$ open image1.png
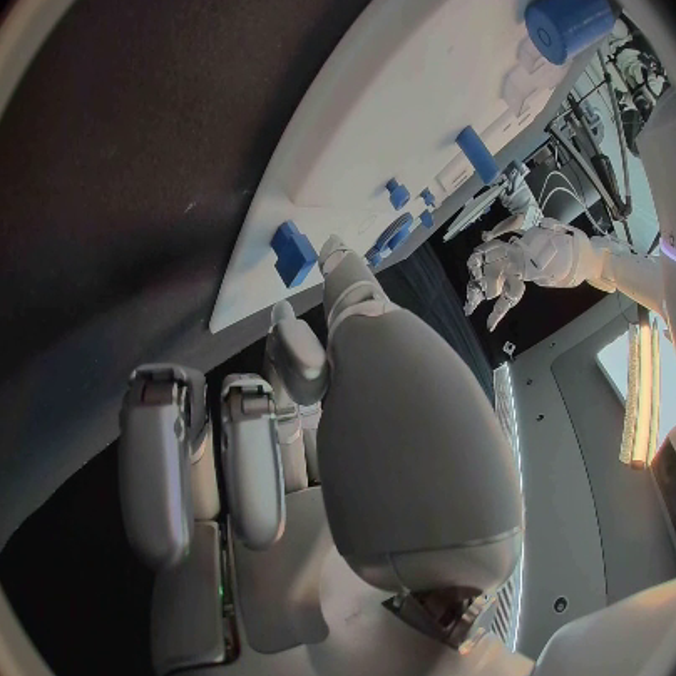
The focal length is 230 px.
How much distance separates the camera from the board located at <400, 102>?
Its depth is about 7.0 centimeters.

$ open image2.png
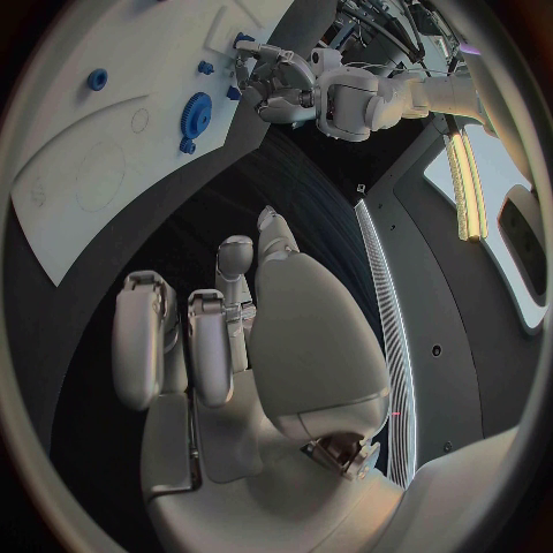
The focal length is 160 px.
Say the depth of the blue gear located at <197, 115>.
Roughly 15.9 centimeters from the viewpoint.

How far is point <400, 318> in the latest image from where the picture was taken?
108.6 centimeters, roughly.

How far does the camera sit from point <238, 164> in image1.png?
Close to 7.5 centimeters.

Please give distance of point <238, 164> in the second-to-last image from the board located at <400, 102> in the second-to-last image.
I'd say 6.7 centimeters.

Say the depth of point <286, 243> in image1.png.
Depth: 11.7 centimeters.

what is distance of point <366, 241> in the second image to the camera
The depth is 192.1 centimeters.

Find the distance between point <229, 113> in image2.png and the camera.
It's roughly 25.4 centimeters from the lens.

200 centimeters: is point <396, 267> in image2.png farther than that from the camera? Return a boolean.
false

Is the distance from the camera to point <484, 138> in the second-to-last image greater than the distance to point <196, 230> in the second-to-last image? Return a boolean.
true

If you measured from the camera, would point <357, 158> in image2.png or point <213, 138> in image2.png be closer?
Point <213, 138> in image2.png.

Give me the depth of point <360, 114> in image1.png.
Maybe 6.6 centimeters.

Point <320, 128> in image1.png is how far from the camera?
I'd say 6.9 centimeters.

